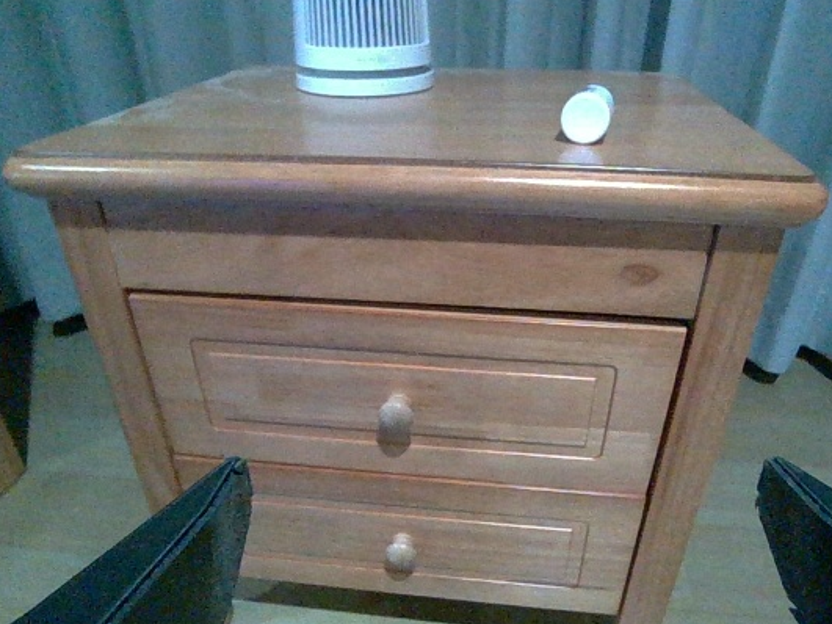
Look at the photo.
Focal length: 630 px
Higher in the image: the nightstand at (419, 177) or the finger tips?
the nightstand at (419, 177)
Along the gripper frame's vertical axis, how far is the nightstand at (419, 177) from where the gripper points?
down: 2.5 cm
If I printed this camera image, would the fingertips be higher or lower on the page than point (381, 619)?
higher
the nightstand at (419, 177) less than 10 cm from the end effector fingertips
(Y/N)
N
